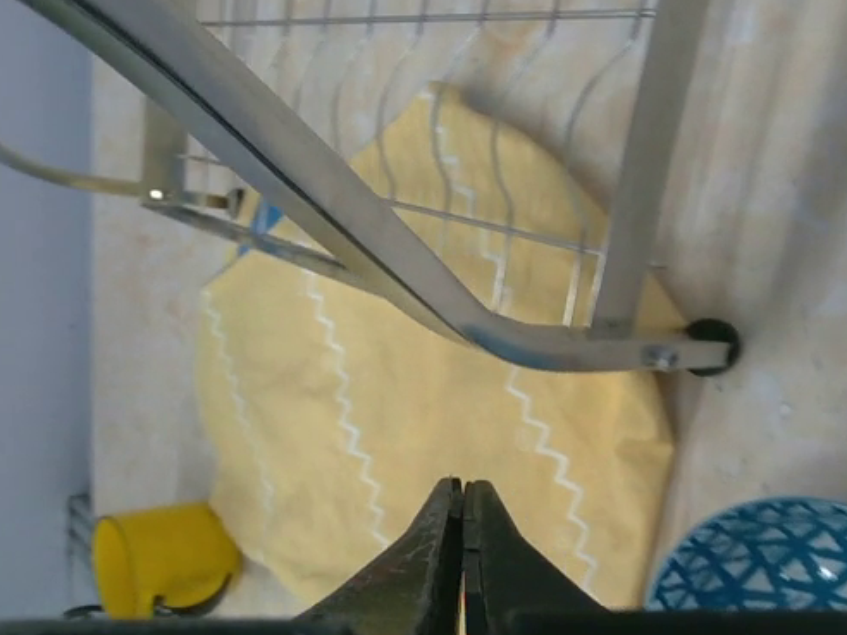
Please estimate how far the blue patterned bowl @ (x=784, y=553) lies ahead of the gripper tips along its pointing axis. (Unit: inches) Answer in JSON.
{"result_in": 1.1}
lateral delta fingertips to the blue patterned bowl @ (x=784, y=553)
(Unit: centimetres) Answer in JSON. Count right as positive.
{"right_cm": 11.1}
